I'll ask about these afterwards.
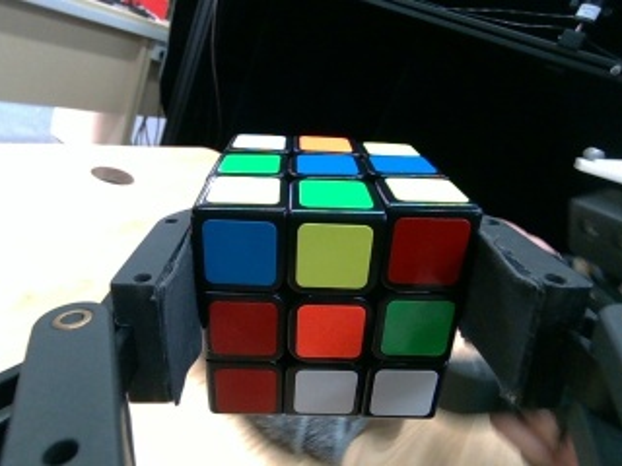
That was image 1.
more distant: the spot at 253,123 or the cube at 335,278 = spot at 253,123
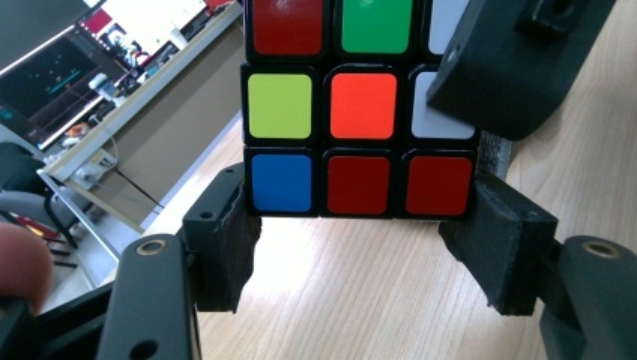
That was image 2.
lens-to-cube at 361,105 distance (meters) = 0.08
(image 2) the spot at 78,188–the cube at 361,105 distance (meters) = 1.61
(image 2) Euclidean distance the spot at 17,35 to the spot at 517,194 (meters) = 2.27
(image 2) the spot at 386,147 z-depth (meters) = 0.08
